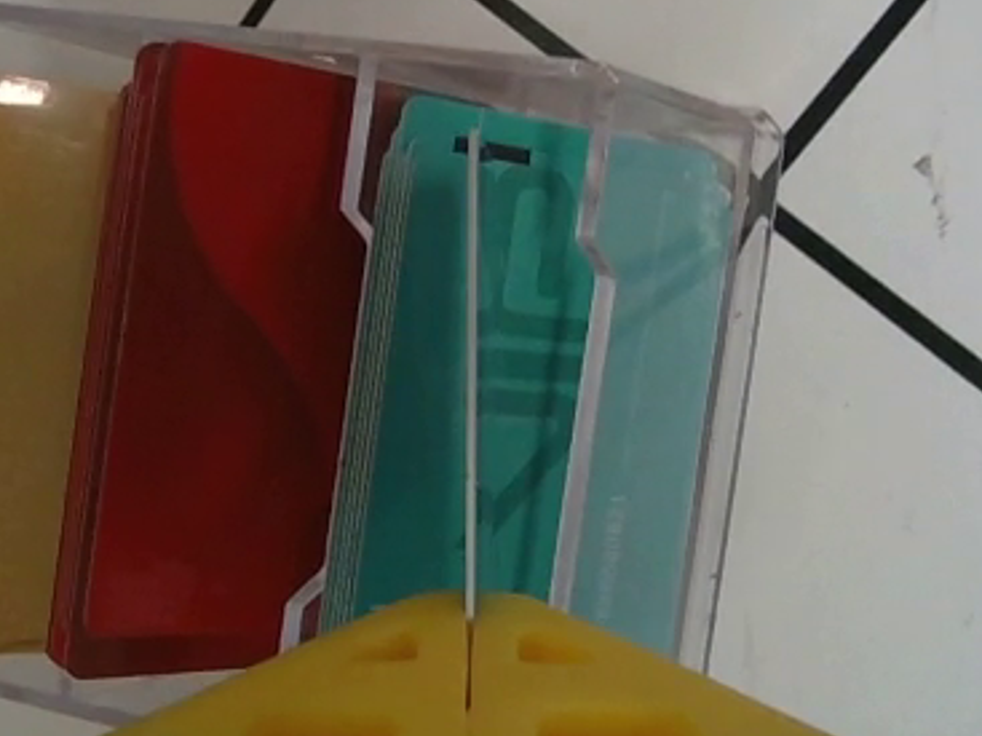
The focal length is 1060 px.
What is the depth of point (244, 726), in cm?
6.9
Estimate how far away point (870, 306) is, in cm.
16.7
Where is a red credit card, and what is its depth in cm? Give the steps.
Location: (231, 258)
Opposite edges: (175, 670), (258, 57)
Apparent size = √((258 - 175)² + (670 - 57)²) = 619 px
Physical size ≈ 8.9 cm
Depth = focal length × physical size / apparent size = 1060 × 8.9 / 619 = 15.2 cm
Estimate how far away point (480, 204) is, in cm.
14.5
